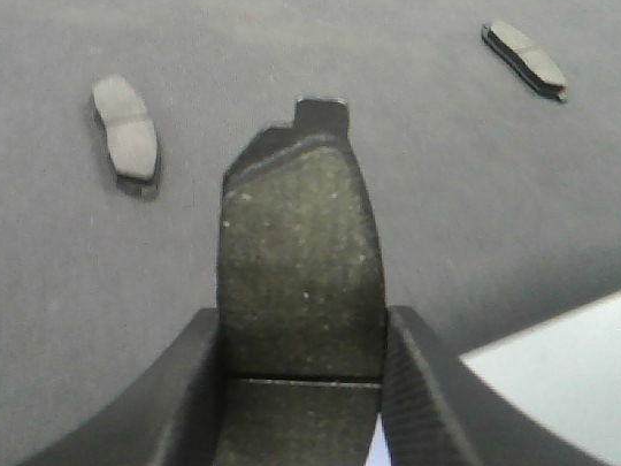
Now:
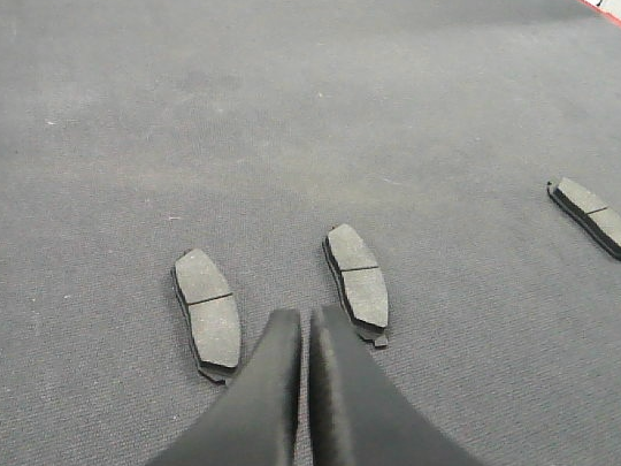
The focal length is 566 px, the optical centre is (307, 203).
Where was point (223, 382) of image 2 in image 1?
[139, 192]
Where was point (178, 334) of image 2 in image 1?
[96, 151]
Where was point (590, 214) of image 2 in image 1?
[520, 54]
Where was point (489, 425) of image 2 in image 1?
[394, 230]
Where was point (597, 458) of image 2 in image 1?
[493, 257]
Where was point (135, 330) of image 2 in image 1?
[53, 148]
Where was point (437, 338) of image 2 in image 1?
hidden
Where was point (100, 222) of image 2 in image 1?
[18, 52]
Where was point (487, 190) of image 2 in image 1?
[420, 32]
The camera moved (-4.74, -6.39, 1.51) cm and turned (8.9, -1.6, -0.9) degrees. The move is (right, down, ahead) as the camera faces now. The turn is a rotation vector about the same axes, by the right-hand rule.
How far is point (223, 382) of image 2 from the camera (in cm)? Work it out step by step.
Same point in image 1: (139, 192)
Lens distortion: small
Corrected for the turn = (139, 192) rotated by (-8.9, 1.6, 0.9) degrees = (154, 278)
Disparity in y = 278 - 382 = -104 px
Pixels from centre = 278 - 203 = 75 px
Depth = (focal length * move down - pixels from centre * move ahead) / disparity = (566 * (-6.39) - 75 * 1.51) / (-104) = (-3616.74 - 113.25) / (-104) = -3729.99 / (-104) = 35.9 cm
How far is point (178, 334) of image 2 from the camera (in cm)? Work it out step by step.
Same point in image 1: (96, 151)
Lens distortion: small
Corrected for the turn = (96, 151) rotated by (-8.9, 1.6, 0.9) degrees = (115, 236)
Disparity in y = 236 - 334 = -98 px
Pixels from centre = 236 - 203 = 33 px
Depth = (focal length * move down - pixels from centre * move ahead) / disparity = (566 * (-6.39) - 33 * 1.51) / (-98) = (-3616.74 - 49.83) / (-98) = -3666.57 / (-98) = 37.4 cm
